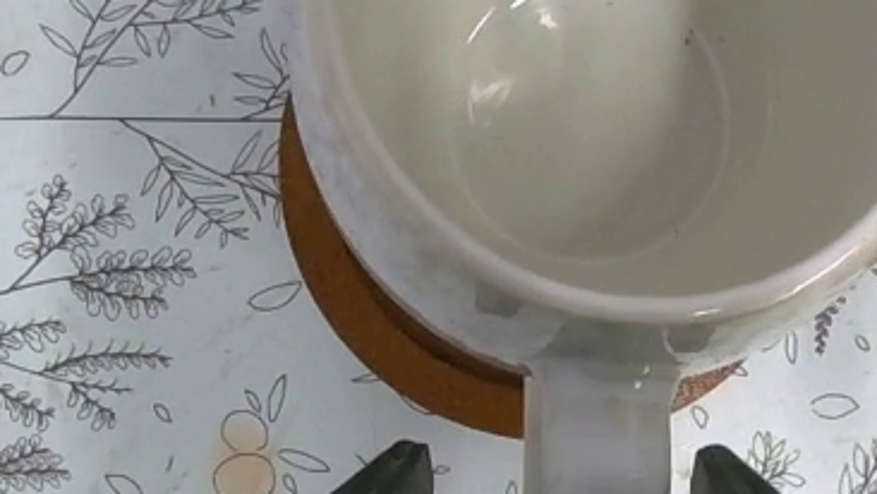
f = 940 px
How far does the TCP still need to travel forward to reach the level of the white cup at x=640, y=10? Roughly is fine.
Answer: 6 cm
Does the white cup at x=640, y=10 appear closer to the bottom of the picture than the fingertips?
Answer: no
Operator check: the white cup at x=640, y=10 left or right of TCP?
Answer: right
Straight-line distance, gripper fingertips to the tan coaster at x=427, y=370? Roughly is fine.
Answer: 5 cm
